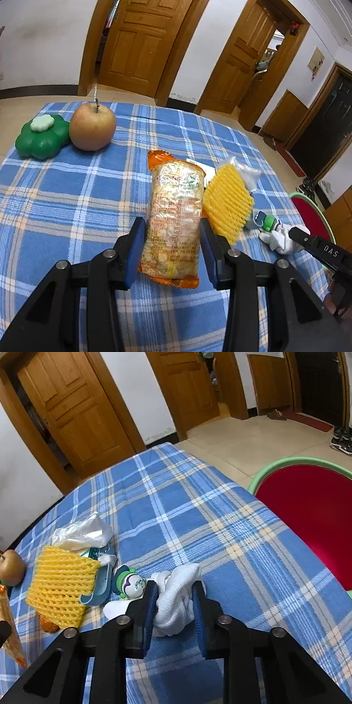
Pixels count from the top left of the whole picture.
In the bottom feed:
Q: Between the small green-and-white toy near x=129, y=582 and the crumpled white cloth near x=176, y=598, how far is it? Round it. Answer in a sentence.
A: The actual distance between the crumpled white cloth near x=176, y=598 and the small green-and-white toy near x=129, y=582 is close to 2 inches.
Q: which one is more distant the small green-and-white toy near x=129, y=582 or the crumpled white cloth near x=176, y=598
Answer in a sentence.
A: Between the small green-and-white toy near x=129, y=582 and the crumpled white cloth near x=176, y=598, the more distant from the lens is the small green-and-white toy.
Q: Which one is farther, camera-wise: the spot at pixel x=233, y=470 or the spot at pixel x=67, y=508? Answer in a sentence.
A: Between the spot at pixel x=233, y=470 and the spot at pixel x=67, y=508, the one lying at greater depth is the spot at pixel x=233, y=470.
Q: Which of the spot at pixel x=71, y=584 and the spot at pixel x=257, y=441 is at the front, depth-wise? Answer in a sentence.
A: Depth-wise, of the spot at pixel x=71, y=584 and the spot at pixel x=257, y=441, the nearer is the spot at pixel x=71, y=584.
